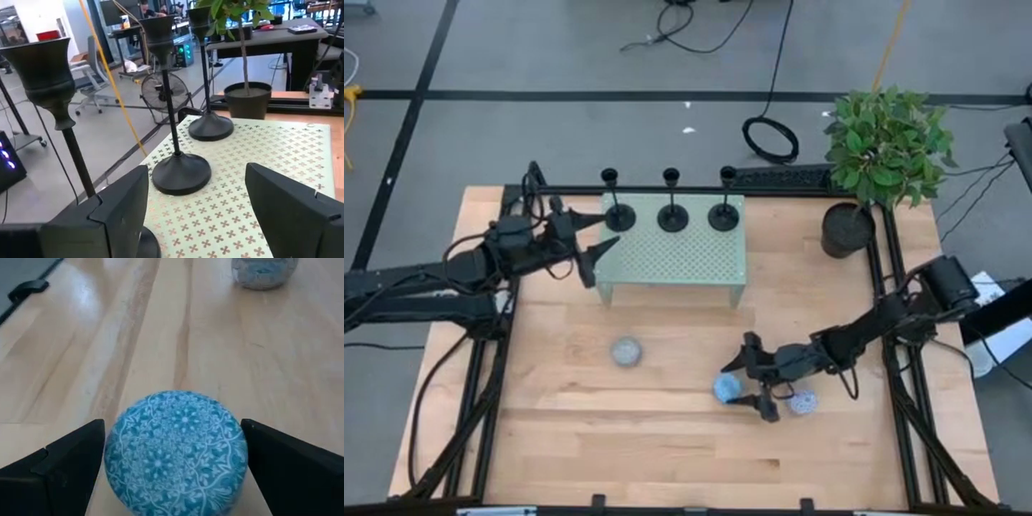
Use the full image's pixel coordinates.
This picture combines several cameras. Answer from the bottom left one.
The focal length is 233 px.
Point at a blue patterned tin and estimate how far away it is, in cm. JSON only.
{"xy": [176, 451], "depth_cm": 9.5}
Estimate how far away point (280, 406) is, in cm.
14.6
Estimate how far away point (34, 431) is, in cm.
16.7
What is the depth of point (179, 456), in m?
0.094
